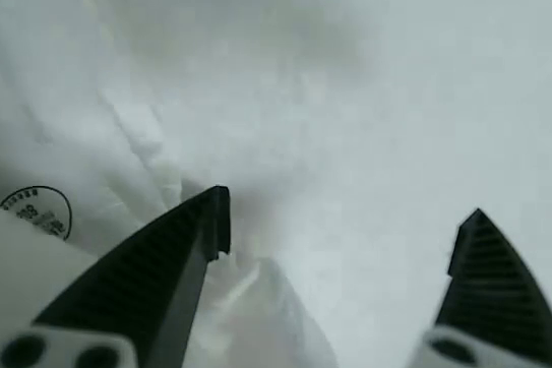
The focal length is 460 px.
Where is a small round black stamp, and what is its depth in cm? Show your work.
Location: (40, 211)
Endpoints: (16, 191), (72, 222)
Span in pixels = √((72 - 16)² + (222 - 191)²) = 64 px
Actual span ≈ 2.4 cm
Distance = focal length × actual span / span in pixels = 460 × 2.4 / 64 = 17.2 cm
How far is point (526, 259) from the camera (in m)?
0.18
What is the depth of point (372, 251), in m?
0.18
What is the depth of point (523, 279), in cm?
9.1
